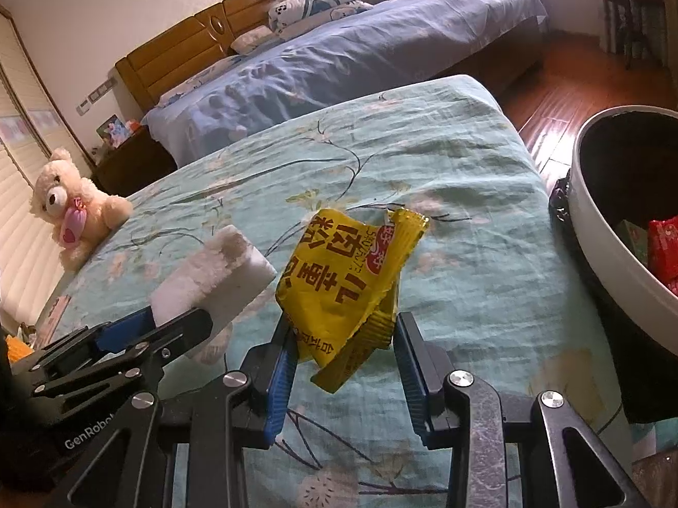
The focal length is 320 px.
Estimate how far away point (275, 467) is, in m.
0.123
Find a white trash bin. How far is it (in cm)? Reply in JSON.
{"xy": [593, 215], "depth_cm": 11.6}
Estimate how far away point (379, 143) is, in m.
0.299
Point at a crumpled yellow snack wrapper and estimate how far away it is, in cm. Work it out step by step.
Position in the image: (342, 275)
Edge pixels: (282, 273), (397, 310)
Apparent size = √((397 − 282)² + (310 − 273)²) = 121 px
Real size ≈ 4.1 cm
Distance = focal length × real size ÷ apparent size = 320 × 4.1 ÷ 121 = 10.8 cm
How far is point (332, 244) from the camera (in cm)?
11.0
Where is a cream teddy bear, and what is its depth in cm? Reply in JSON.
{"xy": [77, 205], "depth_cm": 40.4}
